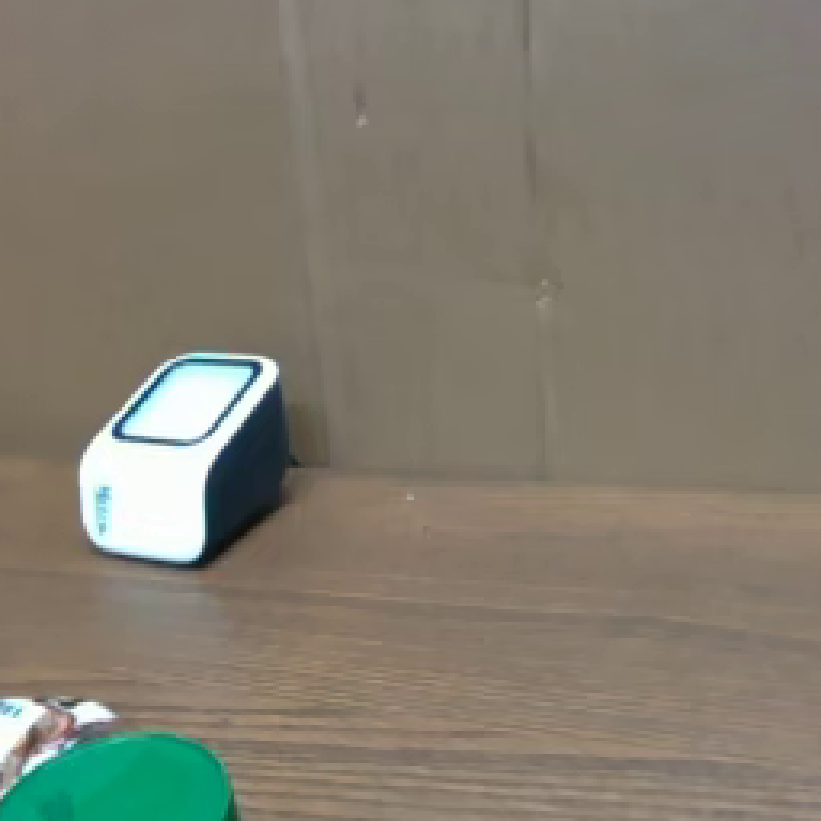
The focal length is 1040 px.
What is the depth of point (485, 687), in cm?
45.4
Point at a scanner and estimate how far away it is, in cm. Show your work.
Position in the image: (184, 457)
Opposite edges: (81, 460), (293, 460)
Size in pixels = 293 - 81 = 212 px
Real size ≈ 12.9 cm
Distance = focal length · real size / size in pixels = 1040 · 12.9 / 212 = 63.3 cm
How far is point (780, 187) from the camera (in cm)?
53.4
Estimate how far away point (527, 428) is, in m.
0.646
